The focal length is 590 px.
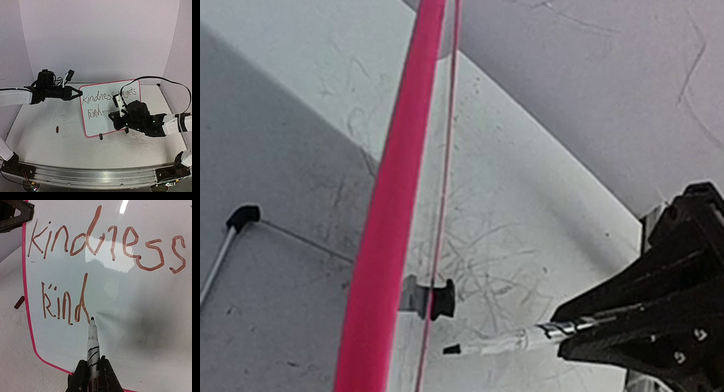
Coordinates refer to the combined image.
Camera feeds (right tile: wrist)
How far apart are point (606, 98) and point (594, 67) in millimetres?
43

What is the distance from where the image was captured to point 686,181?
2.501ft

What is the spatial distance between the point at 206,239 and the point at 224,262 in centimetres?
1.9

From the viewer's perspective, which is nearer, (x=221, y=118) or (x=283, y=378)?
(x=283, y=378)

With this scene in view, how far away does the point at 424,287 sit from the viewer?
1.487 feet

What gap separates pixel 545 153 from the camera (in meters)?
0.707

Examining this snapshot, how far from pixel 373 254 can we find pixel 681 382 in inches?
10.00

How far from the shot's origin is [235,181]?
39.2 centimetres

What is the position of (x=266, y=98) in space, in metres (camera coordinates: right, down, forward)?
(-0.158, -0.080, 0.458)

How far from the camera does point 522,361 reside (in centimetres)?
47.4

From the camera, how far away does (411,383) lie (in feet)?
1.288

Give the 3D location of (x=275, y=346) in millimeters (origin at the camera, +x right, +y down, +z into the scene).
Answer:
(-111, 94, 342)

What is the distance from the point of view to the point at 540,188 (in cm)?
65.4

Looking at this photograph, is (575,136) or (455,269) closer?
(455,269)

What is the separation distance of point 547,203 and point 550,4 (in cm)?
24.8

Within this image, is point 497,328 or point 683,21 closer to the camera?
point 497,328

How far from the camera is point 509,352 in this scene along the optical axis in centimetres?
47.1
